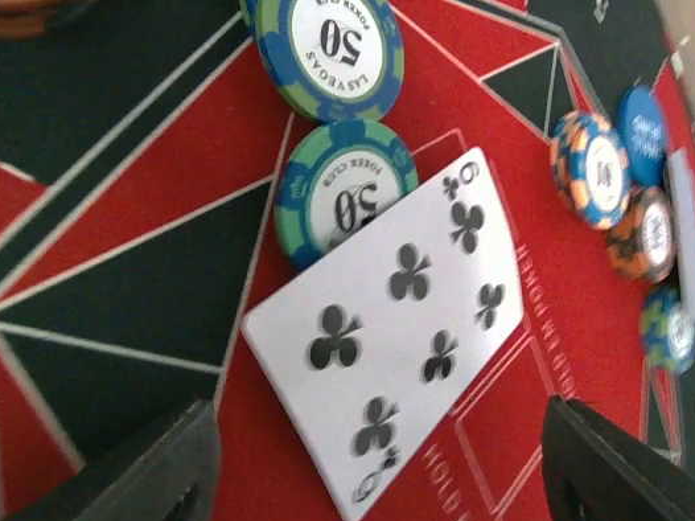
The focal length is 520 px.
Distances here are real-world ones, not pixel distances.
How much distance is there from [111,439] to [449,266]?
0.287ft

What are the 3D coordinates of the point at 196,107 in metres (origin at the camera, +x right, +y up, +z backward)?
(-0.030, 0.031, -0.104)

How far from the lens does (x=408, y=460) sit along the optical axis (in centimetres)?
13.6

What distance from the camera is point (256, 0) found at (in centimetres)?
10.5

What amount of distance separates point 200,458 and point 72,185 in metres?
0.051

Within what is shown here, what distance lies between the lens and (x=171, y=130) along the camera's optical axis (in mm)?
100

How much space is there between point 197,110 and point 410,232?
2.22 inches

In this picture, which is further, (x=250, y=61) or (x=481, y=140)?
(x=481, y=140)

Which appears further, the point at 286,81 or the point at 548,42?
the point at 548,42

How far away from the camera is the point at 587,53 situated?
0.209 meters

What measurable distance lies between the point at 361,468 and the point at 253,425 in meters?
0.030

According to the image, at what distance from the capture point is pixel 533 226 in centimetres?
17.7

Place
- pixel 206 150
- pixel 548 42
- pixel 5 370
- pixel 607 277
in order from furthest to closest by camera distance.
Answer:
pixel 607 277 → pixel 548 42 → pixel 206 150 → pixel 5 370

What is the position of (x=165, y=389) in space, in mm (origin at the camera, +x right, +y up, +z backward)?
(-34, -24, -99)

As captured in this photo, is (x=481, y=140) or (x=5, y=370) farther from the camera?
(x=481, y=140)

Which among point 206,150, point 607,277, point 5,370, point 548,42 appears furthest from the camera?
point 607,277

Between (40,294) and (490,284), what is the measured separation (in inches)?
4.44

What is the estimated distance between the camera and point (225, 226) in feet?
0.350

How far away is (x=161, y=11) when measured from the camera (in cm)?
10.0

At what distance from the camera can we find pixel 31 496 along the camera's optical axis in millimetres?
85

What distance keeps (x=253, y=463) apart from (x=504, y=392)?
8.8 cm

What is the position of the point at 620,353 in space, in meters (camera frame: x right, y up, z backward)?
(0.116, -0.040, -0.215)

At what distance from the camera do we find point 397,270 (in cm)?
12.5
